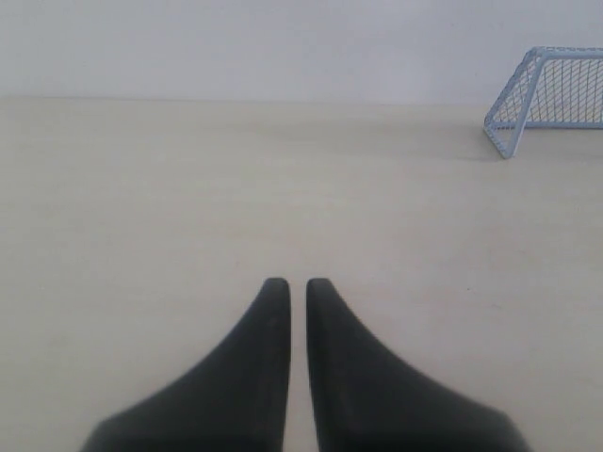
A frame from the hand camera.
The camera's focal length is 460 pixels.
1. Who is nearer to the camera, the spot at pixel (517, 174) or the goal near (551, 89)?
The spot at pixel (517, 174)
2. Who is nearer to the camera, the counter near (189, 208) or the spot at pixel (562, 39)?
The counter near (189, 208)
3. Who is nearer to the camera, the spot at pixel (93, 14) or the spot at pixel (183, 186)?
The spot at pixel (183, 186)
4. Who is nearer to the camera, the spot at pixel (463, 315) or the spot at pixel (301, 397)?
The spot at pixel (301, 397)
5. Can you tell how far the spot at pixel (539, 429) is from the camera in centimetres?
Roughly 27.3 cm
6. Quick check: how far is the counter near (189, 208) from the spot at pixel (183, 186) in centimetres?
Roughly 4.3 cm
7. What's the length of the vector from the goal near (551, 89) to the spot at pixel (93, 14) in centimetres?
Roughly 60.2 cm
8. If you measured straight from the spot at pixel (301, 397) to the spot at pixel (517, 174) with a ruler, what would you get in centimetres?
Roughly 35.9 cm
